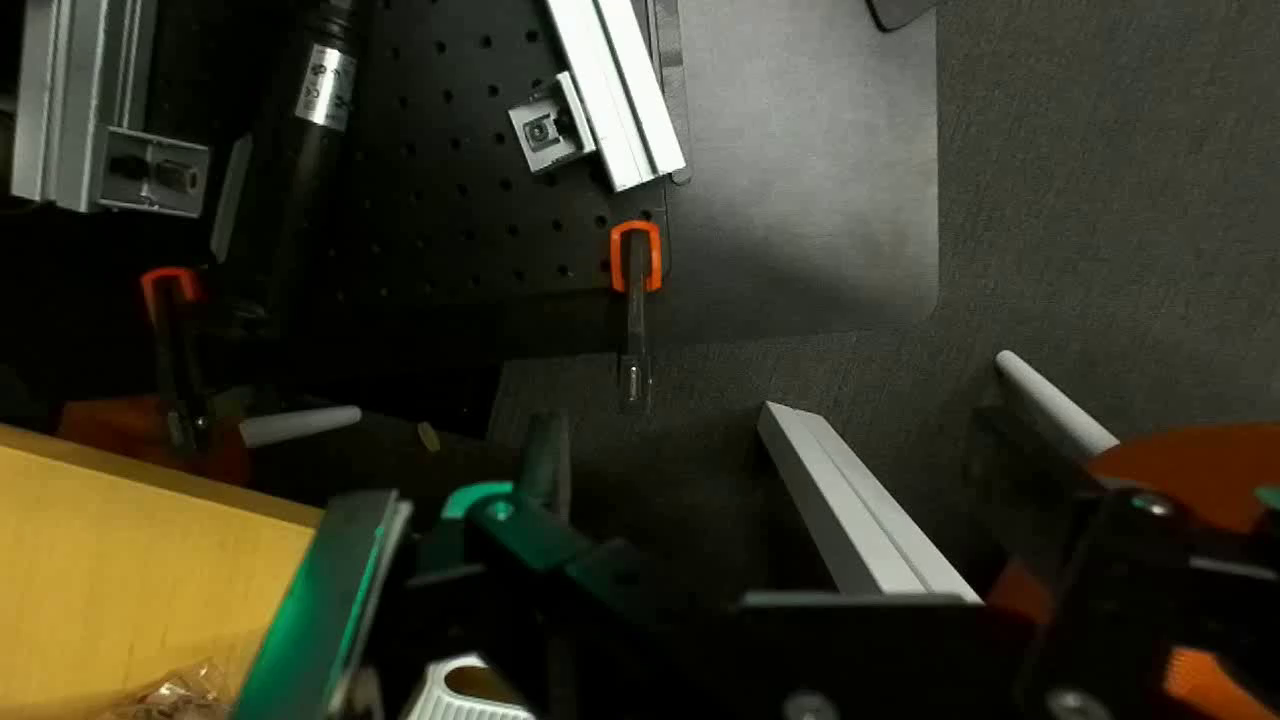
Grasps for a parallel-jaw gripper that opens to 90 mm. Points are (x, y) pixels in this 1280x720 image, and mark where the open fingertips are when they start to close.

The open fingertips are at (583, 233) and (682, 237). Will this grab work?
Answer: No

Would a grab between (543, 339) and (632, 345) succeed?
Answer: No

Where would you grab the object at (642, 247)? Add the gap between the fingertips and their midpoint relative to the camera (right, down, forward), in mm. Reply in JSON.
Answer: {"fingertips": [[610, 311], [666, 312]], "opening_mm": 34, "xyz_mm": [0, -29, 435]}

